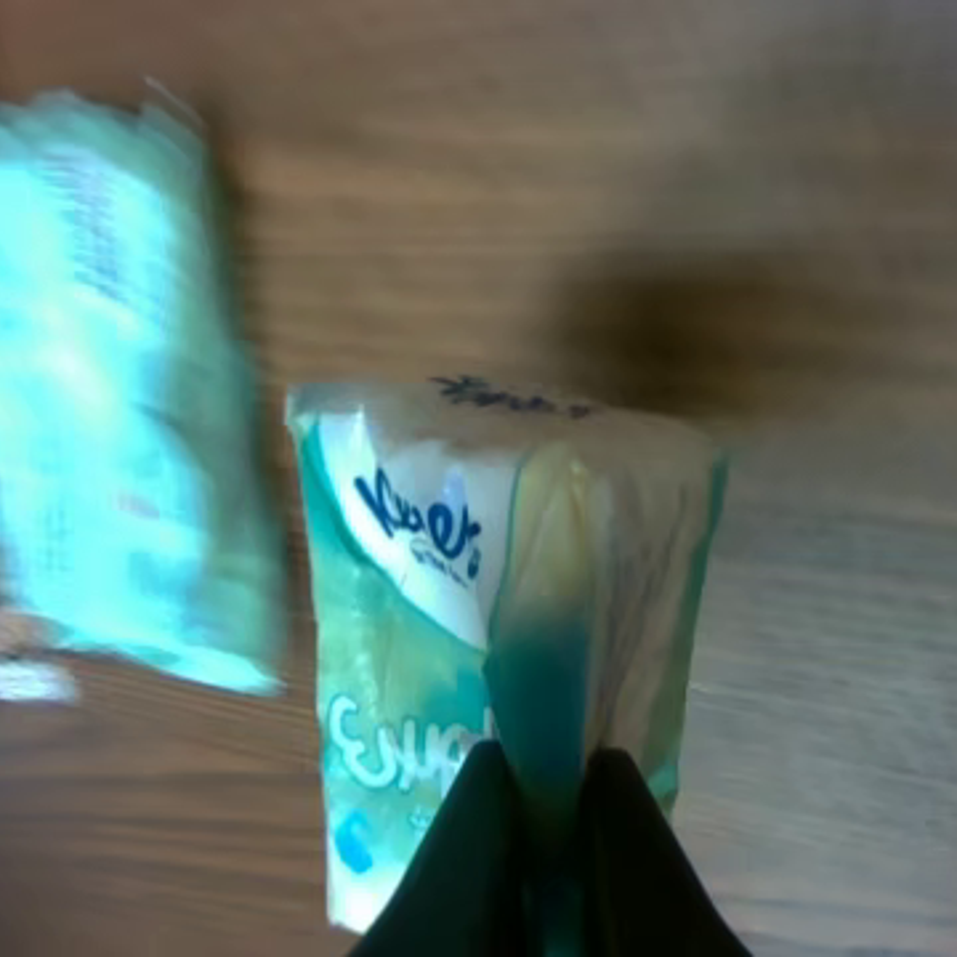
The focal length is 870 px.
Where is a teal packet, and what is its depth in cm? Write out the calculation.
Position in the image: (91, 370)
Edges: (41, 100), (147, 662)
Size in pixels = √((147 - 41)² + (662 - 100)²) = 572 px
Physical size ≈ 12.7 cm
Distance = focal length × physical size / size in pixels = 870 × 12.7 / 572 = 19.3 cm
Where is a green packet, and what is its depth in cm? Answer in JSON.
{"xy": [511, 506], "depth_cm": 8.6}
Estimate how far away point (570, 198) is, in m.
0.158
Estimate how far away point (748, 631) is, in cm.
17.8
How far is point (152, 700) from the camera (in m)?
0.249
